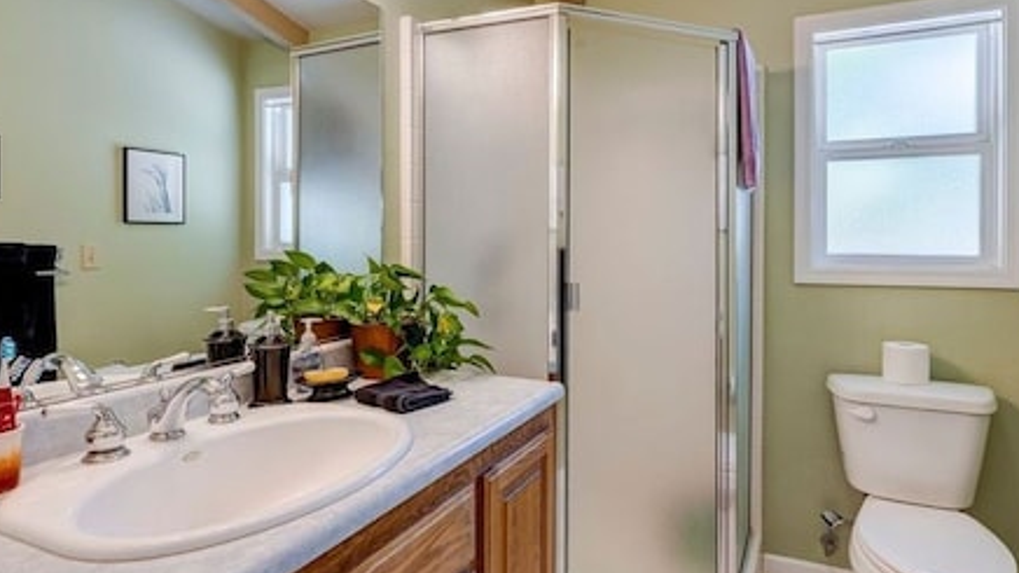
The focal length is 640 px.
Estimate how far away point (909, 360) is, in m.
2.043
